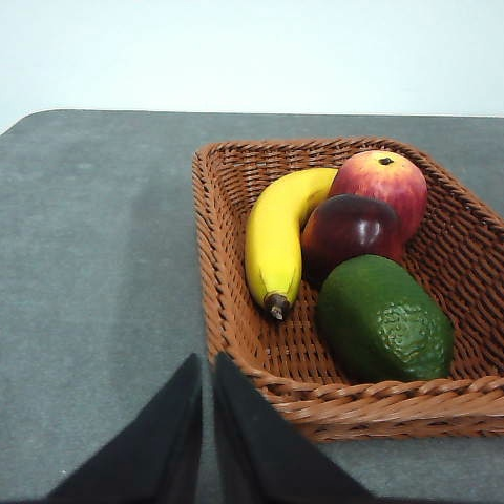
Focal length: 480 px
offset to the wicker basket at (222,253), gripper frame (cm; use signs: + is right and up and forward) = 0.7, -2.8, 15.7
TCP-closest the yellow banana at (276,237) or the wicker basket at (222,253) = wicker basket
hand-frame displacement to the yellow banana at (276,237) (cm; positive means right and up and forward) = 4.5, -3.2, 19.8
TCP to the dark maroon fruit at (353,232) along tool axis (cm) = 18.0
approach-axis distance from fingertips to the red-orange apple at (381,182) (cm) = 22.7
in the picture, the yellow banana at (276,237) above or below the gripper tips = above
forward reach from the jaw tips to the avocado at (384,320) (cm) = 10.6
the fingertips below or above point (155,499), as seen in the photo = above
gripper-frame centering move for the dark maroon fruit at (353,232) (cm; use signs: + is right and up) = 9.0, -2.2
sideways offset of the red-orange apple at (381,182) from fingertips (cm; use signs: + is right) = 12.1
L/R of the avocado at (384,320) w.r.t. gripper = right
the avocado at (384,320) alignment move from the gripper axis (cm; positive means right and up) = 8.7, -4.4
